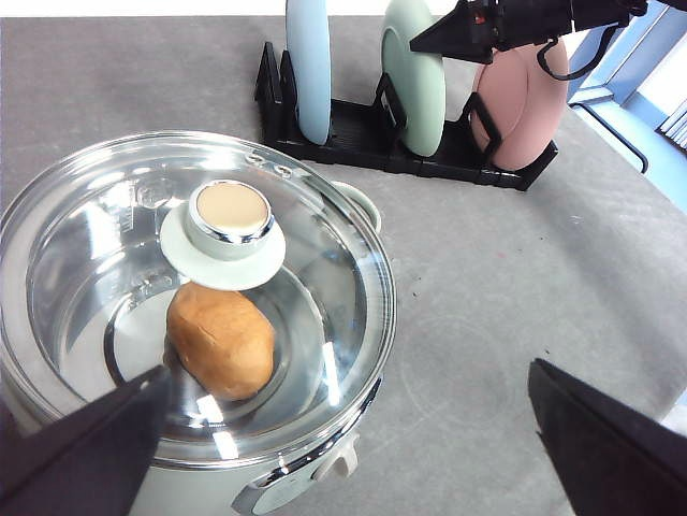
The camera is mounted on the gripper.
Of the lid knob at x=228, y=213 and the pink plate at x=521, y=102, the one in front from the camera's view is the lid knob.
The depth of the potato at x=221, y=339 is 32 centimetres.
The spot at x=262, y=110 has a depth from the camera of 63 centimetres.
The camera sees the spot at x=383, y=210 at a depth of 62 centimetres.
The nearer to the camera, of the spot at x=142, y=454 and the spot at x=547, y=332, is the spot at x=142, y=454.
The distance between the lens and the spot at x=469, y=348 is 52 centimetres.
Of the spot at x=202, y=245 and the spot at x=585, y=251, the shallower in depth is the spot at x=202, y=245.
